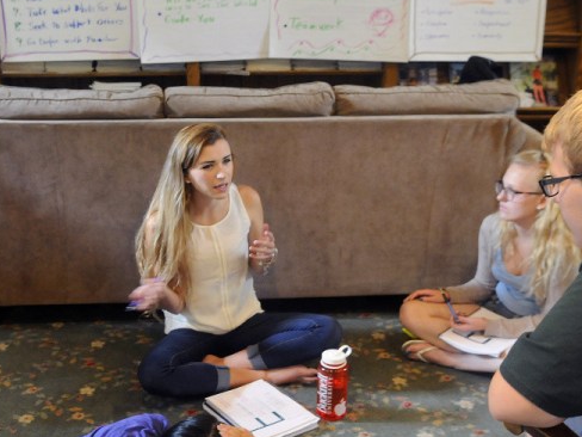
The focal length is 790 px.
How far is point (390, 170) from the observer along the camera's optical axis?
291 cm

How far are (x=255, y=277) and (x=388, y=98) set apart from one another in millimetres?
829

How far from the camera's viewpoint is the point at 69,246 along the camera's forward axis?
2.87 meters

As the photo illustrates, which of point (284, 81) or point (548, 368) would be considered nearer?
point (548, 368)

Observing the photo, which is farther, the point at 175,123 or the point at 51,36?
the point at 51,36

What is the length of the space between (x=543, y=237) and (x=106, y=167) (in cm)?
150

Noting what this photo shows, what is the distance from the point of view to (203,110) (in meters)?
2.86

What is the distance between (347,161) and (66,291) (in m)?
1.15

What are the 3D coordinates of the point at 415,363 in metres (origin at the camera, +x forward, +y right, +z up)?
(2.71, 0.42, -0.49)

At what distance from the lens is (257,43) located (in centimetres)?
387

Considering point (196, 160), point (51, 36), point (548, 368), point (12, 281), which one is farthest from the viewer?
point (51, 36)

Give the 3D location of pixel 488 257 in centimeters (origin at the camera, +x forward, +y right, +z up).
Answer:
(274, 68, -13)

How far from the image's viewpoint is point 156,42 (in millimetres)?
3802

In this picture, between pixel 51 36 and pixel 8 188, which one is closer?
pixel 8 188

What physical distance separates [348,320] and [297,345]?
20.1 inches

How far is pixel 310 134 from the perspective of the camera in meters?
2.84

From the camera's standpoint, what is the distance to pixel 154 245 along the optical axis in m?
2.48

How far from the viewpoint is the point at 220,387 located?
2456 mm

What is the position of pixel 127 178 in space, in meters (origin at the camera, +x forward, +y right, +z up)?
(2.81, -0.59, 0.14)

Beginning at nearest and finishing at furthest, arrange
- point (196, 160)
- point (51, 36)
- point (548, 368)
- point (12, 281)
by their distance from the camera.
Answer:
point (548, 368) → point (196, 160) → point (12, 281) → point (51, 36)

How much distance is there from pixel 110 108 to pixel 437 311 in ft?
4.46

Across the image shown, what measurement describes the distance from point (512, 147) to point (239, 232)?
3.56 ft

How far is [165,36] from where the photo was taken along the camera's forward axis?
3802 mm
